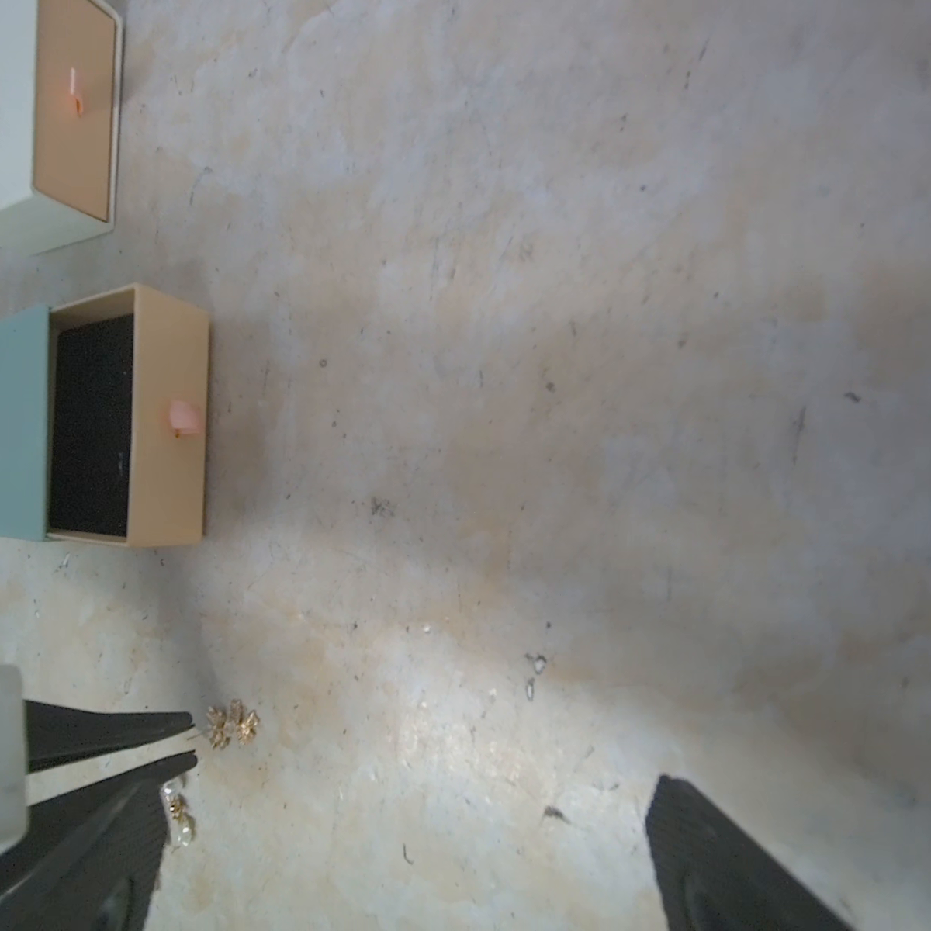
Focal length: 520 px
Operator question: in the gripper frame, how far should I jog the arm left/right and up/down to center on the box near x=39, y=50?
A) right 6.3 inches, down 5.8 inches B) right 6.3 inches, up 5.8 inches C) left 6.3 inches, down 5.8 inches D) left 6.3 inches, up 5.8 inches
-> D
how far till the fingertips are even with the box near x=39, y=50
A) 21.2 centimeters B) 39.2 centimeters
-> A
